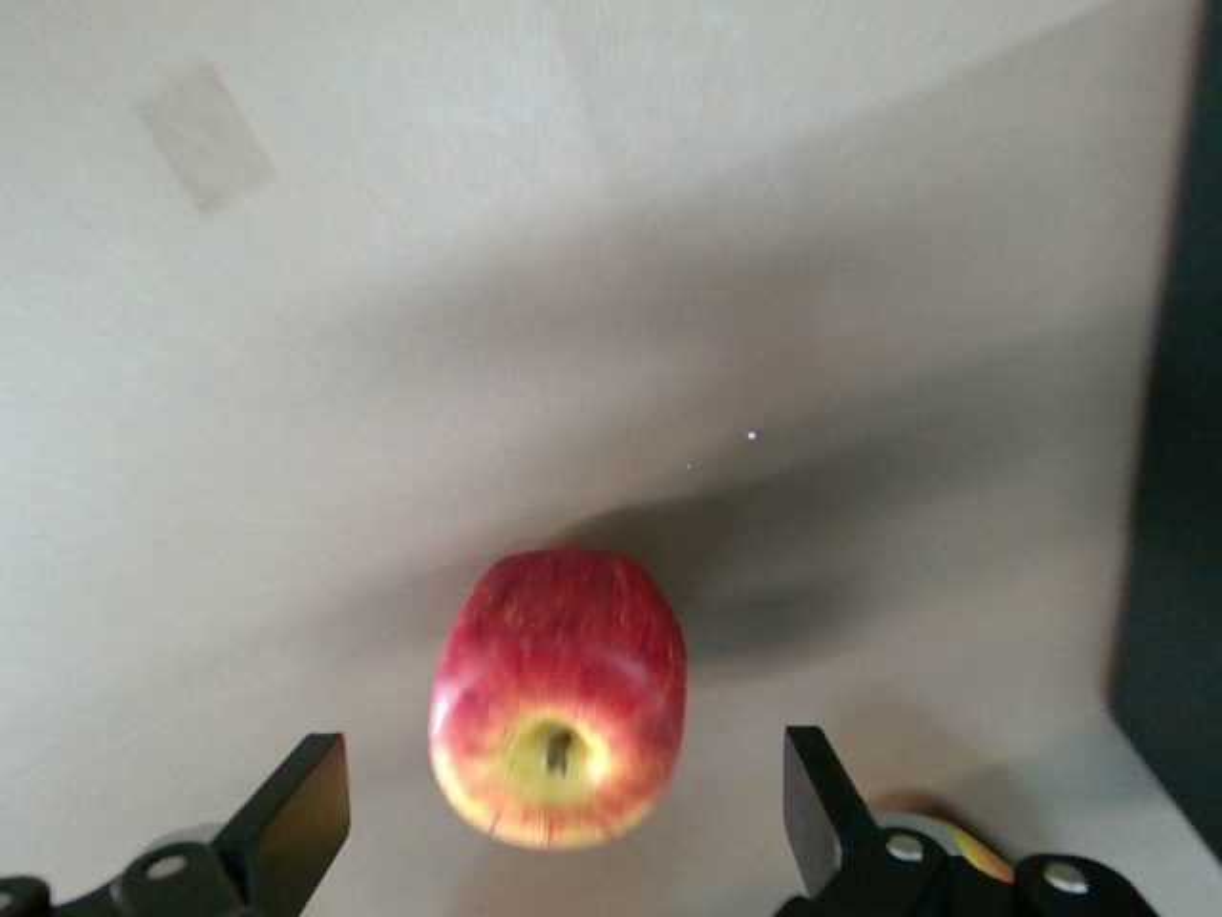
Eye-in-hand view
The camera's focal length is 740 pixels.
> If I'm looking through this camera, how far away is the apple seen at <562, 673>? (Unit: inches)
Roughly 6.6in from the viewpoint.
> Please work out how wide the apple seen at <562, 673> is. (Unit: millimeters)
I'd say 61mm.
